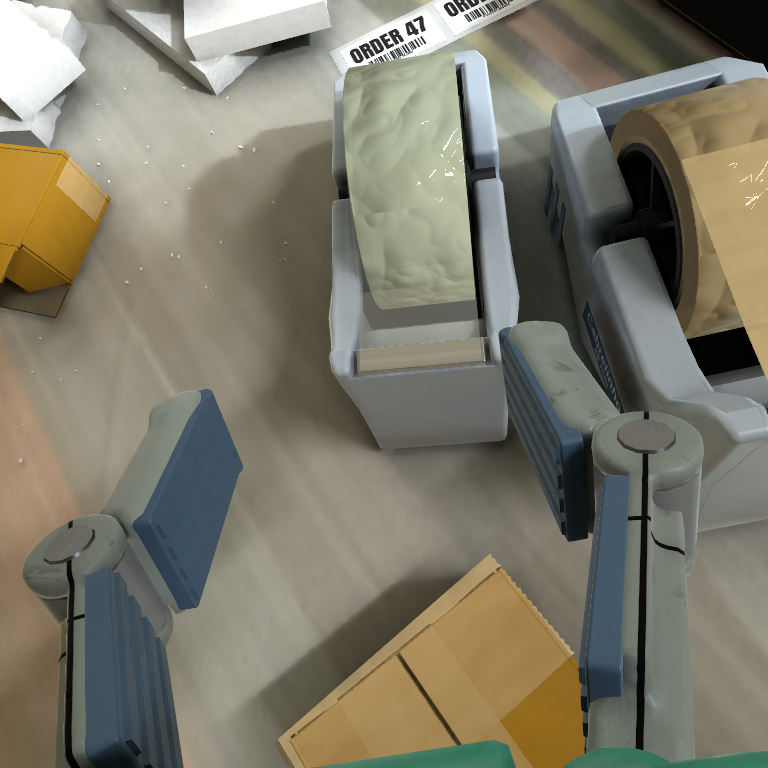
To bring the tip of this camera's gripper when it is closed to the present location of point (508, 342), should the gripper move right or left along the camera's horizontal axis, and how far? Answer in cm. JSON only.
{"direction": "right", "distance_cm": 2.9}

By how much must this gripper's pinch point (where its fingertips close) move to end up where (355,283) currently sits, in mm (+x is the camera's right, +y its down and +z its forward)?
(-9, -55, 150)

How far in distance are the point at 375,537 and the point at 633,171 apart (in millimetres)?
222

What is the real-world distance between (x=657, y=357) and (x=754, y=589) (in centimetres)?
13.2

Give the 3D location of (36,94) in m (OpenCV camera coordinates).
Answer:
(-0.253, -0.211, 0.437)

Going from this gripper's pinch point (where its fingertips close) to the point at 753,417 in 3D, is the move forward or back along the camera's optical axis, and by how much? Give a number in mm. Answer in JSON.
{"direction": "forward", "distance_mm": 64}

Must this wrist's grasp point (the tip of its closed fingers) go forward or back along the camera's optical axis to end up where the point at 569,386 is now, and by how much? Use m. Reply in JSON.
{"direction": "back", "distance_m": 0.025}

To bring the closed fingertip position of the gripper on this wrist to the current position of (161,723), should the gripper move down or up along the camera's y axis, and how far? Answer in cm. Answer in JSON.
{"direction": "down", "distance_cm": 3.6}

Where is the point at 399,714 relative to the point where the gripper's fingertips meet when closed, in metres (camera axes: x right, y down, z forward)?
(0.010, 0.121, 0.108)

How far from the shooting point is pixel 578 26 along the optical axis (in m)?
0.410

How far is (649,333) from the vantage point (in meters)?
0.244

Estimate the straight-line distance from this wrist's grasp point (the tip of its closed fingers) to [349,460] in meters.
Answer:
0.214

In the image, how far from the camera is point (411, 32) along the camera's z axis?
1.416ft

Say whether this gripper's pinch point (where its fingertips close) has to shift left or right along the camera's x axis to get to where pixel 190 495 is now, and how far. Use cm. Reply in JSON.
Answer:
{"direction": "left", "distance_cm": 3.2}

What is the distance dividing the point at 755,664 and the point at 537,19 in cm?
41.4

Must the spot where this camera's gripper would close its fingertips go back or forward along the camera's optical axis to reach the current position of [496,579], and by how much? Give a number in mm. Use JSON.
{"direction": "forward", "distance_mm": 120}

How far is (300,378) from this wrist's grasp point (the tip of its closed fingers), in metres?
0.237

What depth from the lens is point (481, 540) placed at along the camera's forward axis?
0.310 meters

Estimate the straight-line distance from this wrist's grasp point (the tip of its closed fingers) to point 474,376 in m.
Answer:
0.122

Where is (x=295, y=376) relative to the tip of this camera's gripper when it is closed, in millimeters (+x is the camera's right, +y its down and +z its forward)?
(-49, -13, 233)
